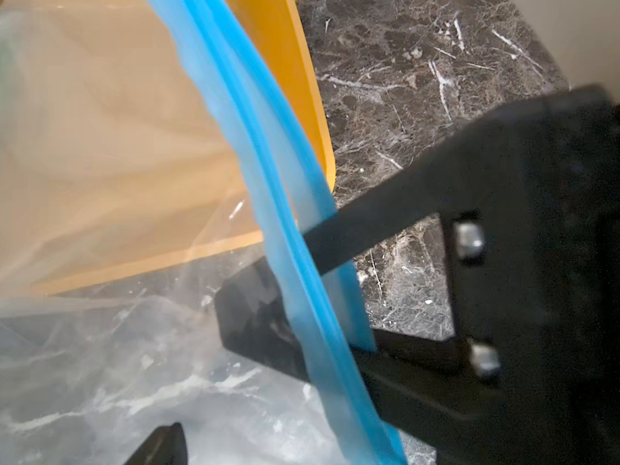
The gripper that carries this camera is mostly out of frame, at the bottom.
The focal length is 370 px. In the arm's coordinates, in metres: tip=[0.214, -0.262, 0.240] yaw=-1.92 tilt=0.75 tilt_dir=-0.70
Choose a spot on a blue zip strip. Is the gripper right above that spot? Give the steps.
Blue zip strip: at (248, 105)
Where the gripper would land: (224, 364)
Error right in the image ≈ -0.022 m (measured in the arm's xy plane; from this camera angle, the point appears right of the landing spot)
Error up in the image ≈ 0.071 m
Image right, in the arm's axes = (cos(yaw), sin(yaw)) = (cos(-1.92), sin(-1.92)) = (-0.342, -0.940)
Image up, in the arm's axes = (-sin(yaw), cos(yaw)) = (0.940, -0.342)
Move = error right × image right + error up × image up = -0.022 × (-0.342, -0.940) + 0.071 × (0.940, -0.342) = (0.074, -0.004) m
Goal = tip + move = (0.214, -0.262) + (0.074, -0.004) = (0.288, -0.266) m
Distance to move = √(0.074² + (-0.004)²) = 0.074 m
Lined up (within 0.02 m)? 0.074 ≥ 0.02, so no
